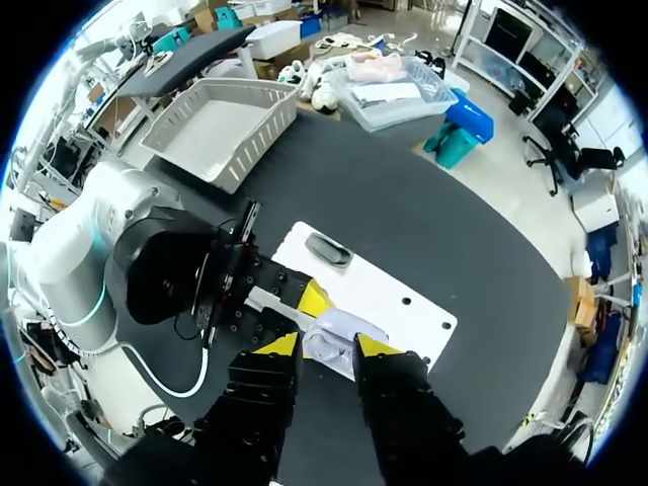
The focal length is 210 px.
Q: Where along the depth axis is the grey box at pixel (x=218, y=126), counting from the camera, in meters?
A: 0.393 meters.
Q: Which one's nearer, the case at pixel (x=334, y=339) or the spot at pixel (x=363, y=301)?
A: The case at pixel (x=334, y=339).
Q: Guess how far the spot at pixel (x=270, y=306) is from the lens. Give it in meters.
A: 0.297 meters.
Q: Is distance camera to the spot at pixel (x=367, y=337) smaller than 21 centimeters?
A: Yep.
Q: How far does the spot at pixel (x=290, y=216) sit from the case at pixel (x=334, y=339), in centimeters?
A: 24.6 centimeters.
